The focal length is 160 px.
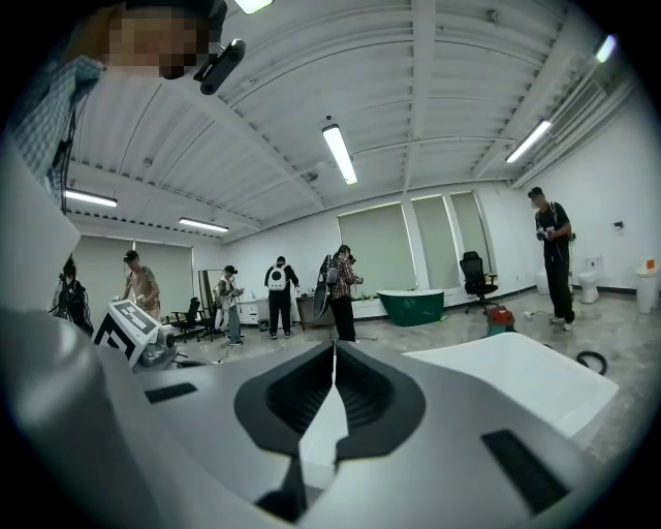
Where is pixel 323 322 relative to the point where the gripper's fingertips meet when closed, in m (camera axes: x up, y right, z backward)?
(-1.207, -0.200, -3.042)

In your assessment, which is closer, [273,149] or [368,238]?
[273,149]

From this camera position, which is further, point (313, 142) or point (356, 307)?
point (356, 307)

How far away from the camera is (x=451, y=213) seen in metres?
2.80

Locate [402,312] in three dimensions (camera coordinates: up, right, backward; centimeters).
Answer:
(-86.7, 120.8, -253.2)

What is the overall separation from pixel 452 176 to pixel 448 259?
1.82m

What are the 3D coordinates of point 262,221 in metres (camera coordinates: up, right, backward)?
(1.104, -1.871, -3.822)

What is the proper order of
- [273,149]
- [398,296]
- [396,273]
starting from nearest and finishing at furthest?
[273,149]
[398,296]
[396,273]

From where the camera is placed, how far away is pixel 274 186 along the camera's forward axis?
2.54m

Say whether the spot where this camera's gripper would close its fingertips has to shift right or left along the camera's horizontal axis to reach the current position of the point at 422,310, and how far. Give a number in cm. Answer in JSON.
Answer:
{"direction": "right", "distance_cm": 154.8}

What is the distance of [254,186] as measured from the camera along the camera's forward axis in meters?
2.41

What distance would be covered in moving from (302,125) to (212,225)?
2.68 meters

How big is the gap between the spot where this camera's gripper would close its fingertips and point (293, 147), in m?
2.44

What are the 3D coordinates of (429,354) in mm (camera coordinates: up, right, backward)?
(-520, 541, -723)

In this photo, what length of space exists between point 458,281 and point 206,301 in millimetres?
5921

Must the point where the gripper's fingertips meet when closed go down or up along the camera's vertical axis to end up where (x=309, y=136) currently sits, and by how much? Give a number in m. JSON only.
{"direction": "up", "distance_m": 1.708}

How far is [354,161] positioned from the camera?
229.2 centimetres

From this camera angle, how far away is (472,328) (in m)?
1.73

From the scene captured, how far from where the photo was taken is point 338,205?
3.32 meters

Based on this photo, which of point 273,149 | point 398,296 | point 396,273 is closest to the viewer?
point 273,149

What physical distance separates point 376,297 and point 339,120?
3.22 metres

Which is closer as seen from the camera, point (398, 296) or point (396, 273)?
point (398, 296)

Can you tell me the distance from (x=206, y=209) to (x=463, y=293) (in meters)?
5.56

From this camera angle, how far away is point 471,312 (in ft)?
7.37

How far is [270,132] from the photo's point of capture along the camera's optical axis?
1.50 meters

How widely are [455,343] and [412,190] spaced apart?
308.4 cm

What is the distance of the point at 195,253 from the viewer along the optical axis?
11.564ft
